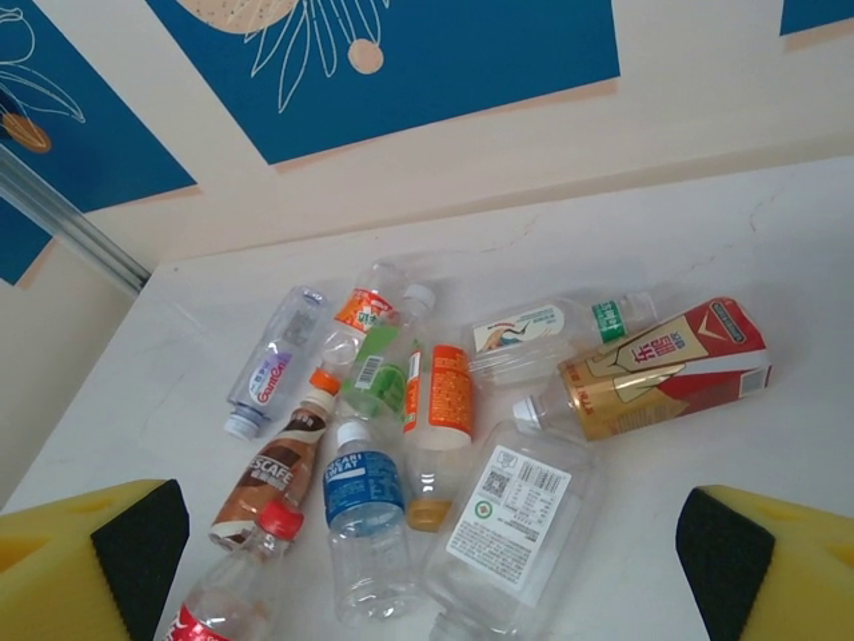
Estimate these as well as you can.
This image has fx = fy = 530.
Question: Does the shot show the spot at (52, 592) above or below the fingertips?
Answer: below

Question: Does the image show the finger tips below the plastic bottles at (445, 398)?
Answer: yes

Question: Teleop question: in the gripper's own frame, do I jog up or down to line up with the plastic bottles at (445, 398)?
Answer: down

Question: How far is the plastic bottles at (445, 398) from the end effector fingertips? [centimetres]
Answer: approximately 34.2 centimetres

